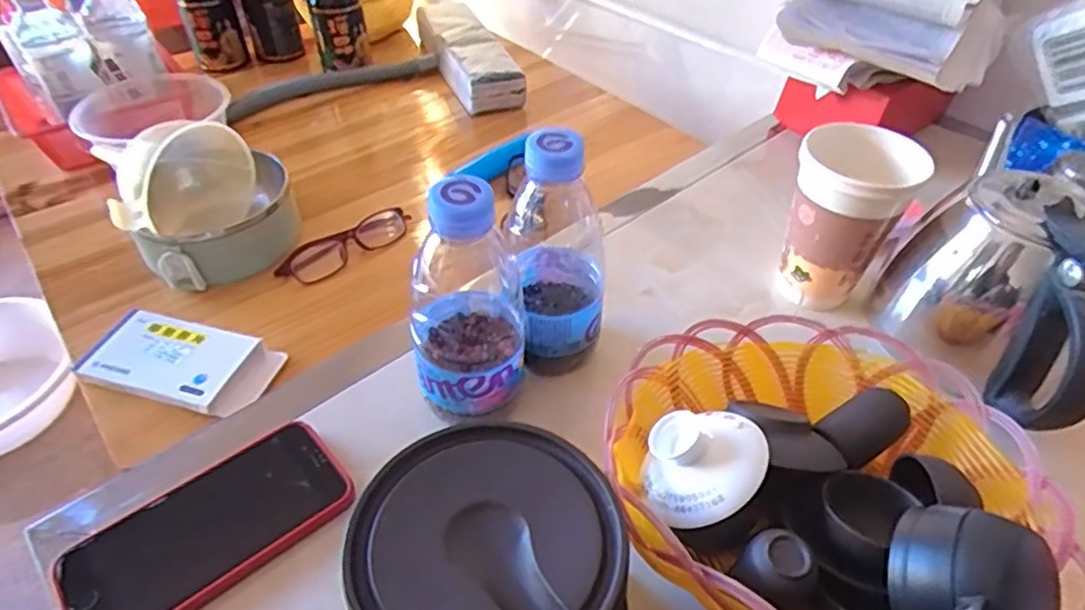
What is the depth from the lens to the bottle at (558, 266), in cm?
39.5
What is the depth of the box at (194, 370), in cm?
51.3
